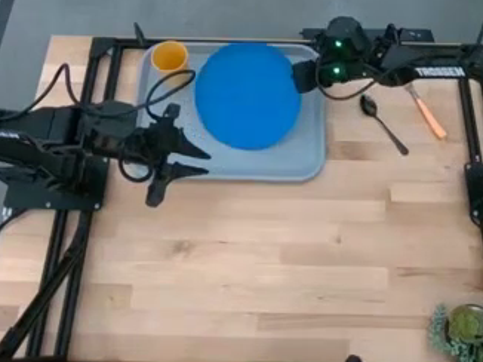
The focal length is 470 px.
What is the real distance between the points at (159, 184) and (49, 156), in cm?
27.6
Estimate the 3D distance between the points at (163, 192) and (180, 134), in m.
0.113
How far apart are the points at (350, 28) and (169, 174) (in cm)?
41.9
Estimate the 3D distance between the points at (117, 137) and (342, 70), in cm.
46.2
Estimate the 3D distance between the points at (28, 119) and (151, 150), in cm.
19.7
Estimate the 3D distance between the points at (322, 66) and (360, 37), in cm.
12.8
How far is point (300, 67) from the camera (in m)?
0.941
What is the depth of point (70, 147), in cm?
73.6
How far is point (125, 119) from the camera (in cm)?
71.9
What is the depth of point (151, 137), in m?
0.771
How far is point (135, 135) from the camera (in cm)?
79.3
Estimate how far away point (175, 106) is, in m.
0.846
